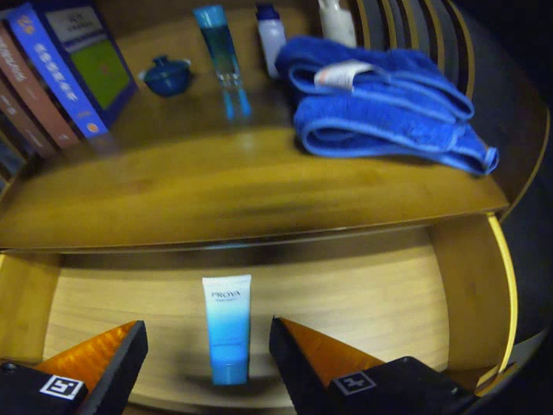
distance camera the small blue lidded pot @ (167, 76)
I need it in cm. The estimated depth of the small blue lidded pot @ (167, 76) from the camera is 27.9 cm.
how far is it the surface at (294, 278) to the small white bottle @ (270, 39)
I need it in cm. The distance from the surface at (294, 278) to the small white bottle @ (270, 39) is 33.4 cm.
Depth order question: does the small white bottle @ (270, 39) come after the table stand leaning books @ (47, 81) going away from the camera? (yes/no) yes
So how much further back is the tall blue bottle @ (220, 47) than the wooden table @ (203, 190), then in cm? The extra depth of the tall blue bottle @ (220, 47) over the wooden table @ (203, 190) is 9.5 cm.
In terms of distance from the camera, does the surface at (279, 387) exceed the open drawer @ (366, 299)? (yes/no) no
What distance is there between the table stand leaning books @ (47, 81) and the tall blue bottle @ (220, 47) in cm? Taking depth into account, the table stand leaning books @ (47, 81) and the tall blue bottle @ (220, 47) are 22.7 cm apart.
